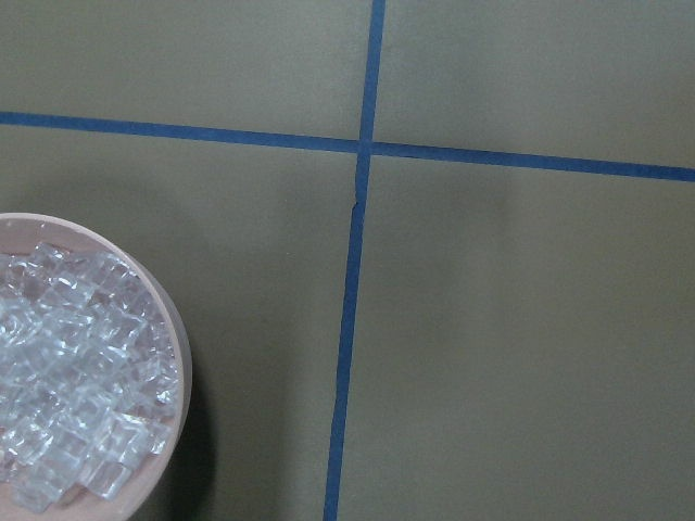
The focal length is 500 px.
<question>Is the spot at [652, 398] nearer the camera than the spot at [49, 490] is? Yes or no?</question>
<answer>no</answer>
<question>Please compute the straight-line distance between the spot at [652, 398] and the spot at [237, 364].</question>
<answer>approx. 312 millimetres</answer>
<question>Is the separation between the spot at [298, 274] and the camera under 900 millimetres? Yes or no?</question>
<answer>yes</answer>
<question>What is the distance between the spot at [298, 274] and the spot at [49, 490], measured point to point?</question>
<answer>approx. 215 millimetres</answer>
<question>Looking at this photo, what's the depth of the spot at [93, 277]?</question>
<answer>approx. 335 millimetres</answer>
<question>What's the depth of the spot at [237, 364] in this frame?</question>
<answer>approx. 381 millimetres</answer>
